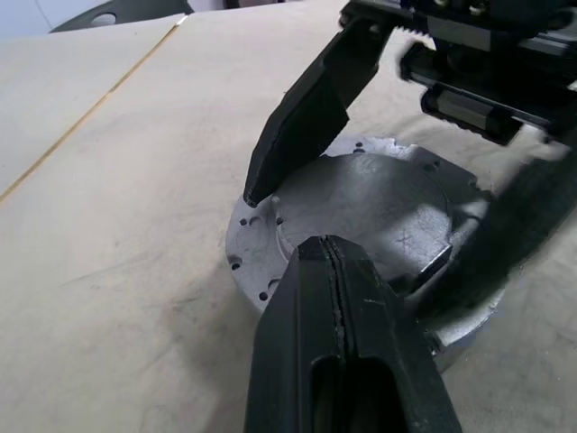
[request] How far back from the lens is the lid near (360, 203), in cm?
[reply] ~12.1 centimeters
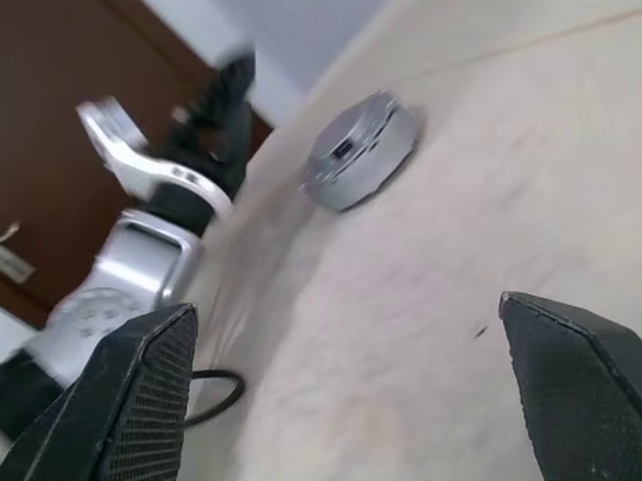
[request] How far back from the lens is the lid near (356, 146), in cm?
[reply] ~36.3 centimeters
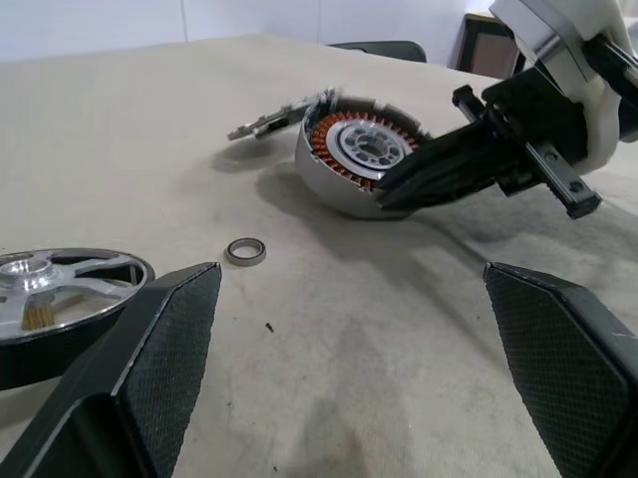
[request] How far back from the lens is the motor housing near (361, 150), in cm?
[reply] ~24.5 centimeters
